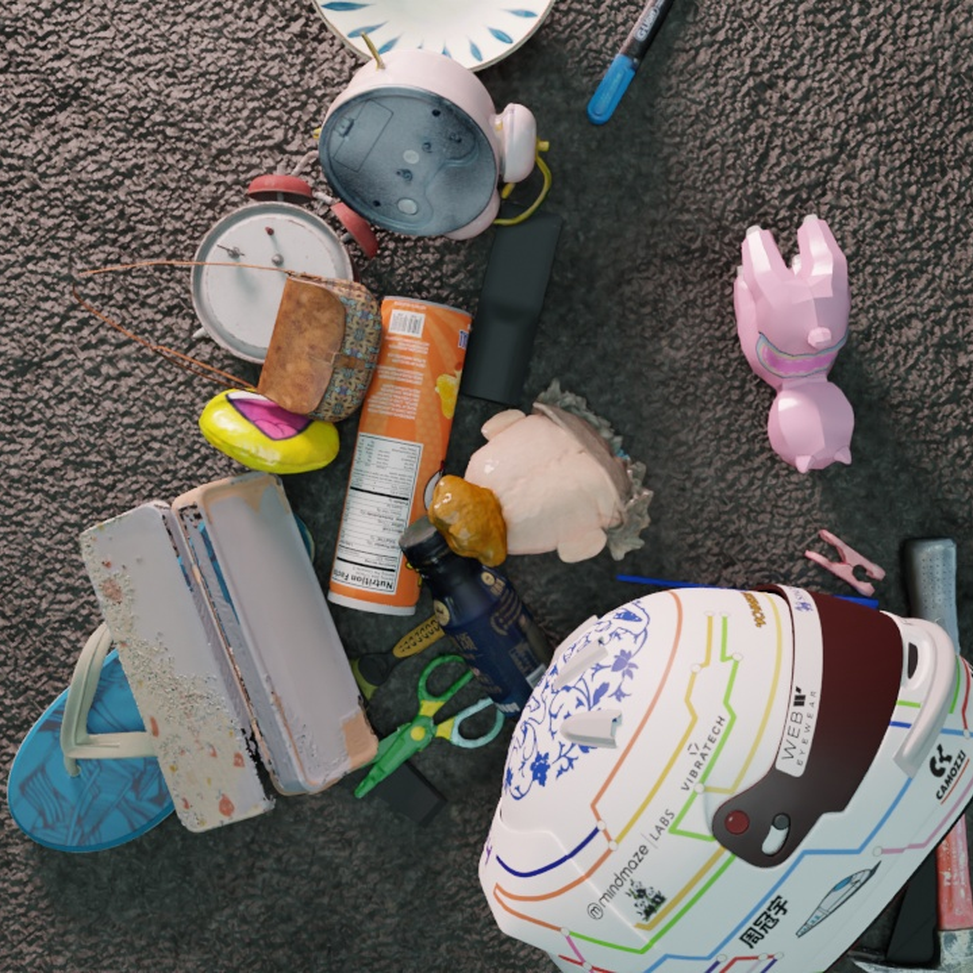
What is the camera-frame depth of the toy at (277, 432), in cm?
84.2
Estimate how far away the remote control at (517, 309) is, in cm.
87.6
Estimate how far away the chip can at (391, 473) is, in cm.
85.6
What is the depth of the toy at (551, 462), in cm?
83.0
